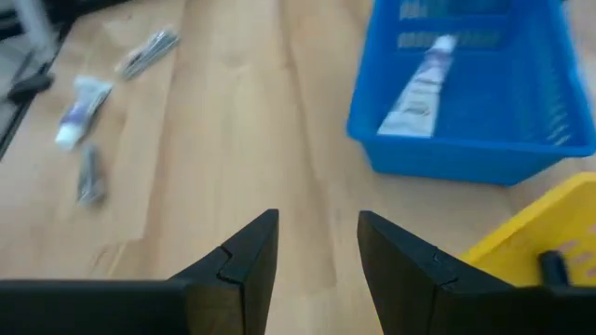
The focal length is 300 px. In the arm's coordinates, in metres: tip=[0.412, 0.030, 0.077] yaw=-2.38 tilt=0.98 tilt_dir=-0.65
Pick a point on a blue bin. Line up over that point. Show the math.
Blue bin: pixel (516, 125)
Where the gripper would land: (348, 281)
Offset right in the image ≈ 0.123 m
Offset up in the image ≈ 0.093 m
Image right, in the arm's axes = (cos(yaw), sin(yaw)) = (cos(-2.38), sin(-2.38)) = (-0.724, -0.690)
Image up, in the arm's axes = (-sin(yaw), cos(yaw)) = (0.690, -0.724)
Move = offset right · image right + offset up · image up = 0.123 · (-0.724, -0.690) + 0.093 · (0.690, -0.724) = (-0.025, -0.152) m
Goal = tip + move = (0.412, 0.030) + (-0.025, -0.152) = (0.387, -0.122) m
Length of the move = √((-0.025)² + (-0.152)²) = 0.154 m
Lined up before moving (within 0.02 m)? 0.154 ≥ 0.02, so no
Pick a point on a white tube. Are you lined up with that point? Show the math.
White tube: pixel (411, 119)
Where the gripper would land: (348, 281)
Offset right in the image ≈ 0.056 m
Offset up in the image ≈ 0.104 m
Image right, in the arm's axes = (cos(yaw), sin(yaw)) = (cos(-2.38), sin(-2.38)) = (-0.724, -0.690)
Image up, in the arm's axes = (-sin(yaw), cos(yaw)) = (0.690, -0.724)
Move = offset right · image right + offset up · image up = 0.056 · (-0.724, -0.690) + 0.104 · (0.690, -0.724) = (0.031, -0.114) m
Goal = tip + move = (0.412, 0.030) + (0.031, -0.114) = (0.443, -0.084) m
Length of the move = √(0.031² + (-0.114)²) = 0.118 m
Lined up (within 0.02 m)? 0.118 ≥ 0.02, so no
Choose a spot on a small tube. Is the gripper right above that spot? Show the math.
Small tube: pixel (94, 88)
Where the gripper would land: (348, 281)
Offset right in the image ≈ -0.256 m
Offset up in the image ≈ 0.215 m
Image right, in the arm's axes = (cos(yaw), sin(yaw)) = (cos(-2.38), sin(-2.38)) = (-0.724, -0.690)
Image up, in the arm's axes = (-sin(yaw), cos(yaw)) = (0.690, -0.724)
Move = offset right · image right + offset up · image up = -0.256 · (-0.724, -0.690) + 0.215 · (0.690, -0.724) = (0.334, 0.021) m
Goal = tip + move = (0.412, 0.030) + (0.334, 0.021) = (0.746, 0.051) m
Length of the move = √(0.334² + 0.021²) = 0.335 m
Lined up (within 0.02 m)? 0.335 ≥ 0.02, so no
